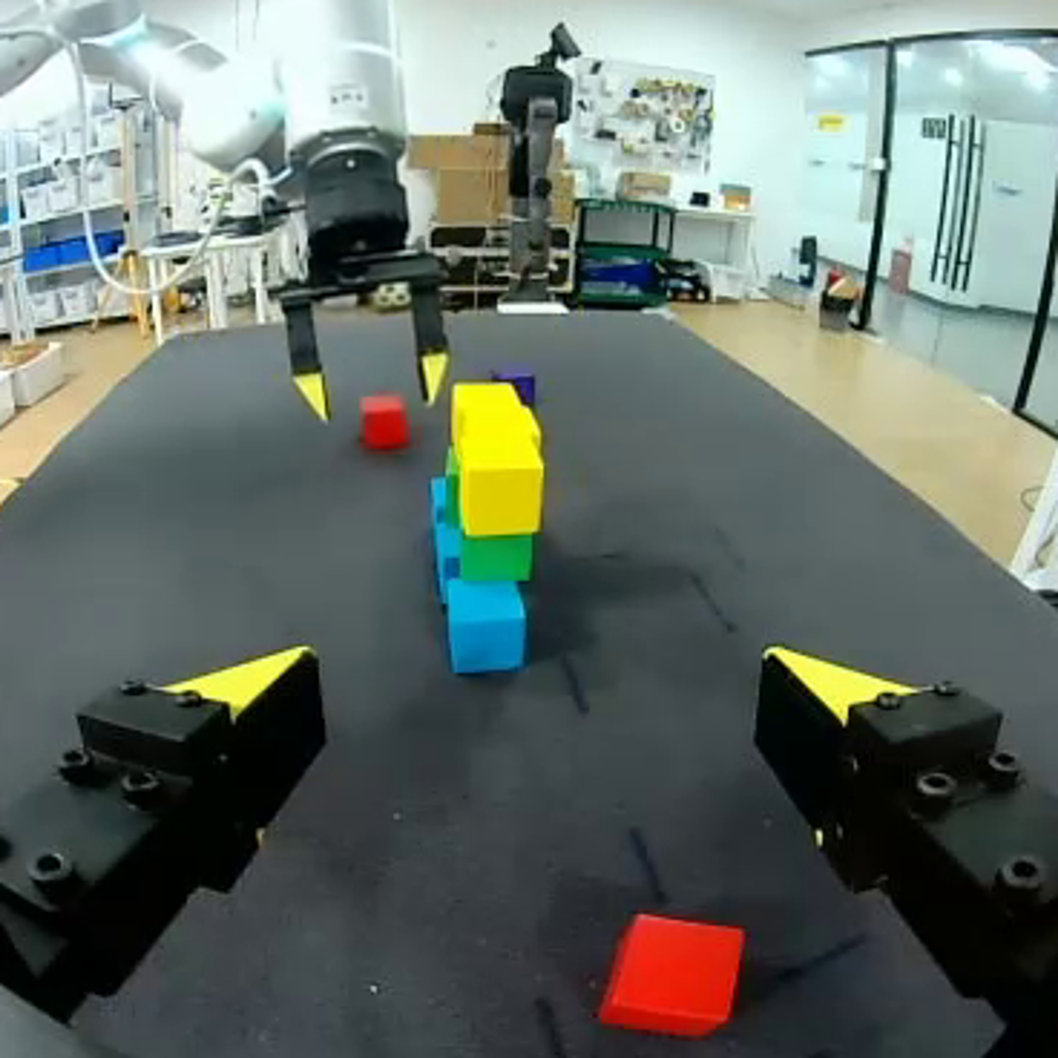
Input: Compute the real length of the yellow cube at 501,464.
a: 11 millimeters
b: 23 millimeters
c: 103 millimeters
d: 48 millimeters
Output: d
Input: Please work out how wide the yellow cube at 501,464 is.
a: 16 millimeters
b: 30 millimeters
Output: b
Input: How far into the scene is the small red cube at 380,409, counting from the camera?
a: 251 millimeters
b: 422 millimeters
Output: b
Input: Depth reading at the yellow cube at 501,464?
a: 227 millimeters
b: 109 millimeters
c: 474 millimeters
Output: a
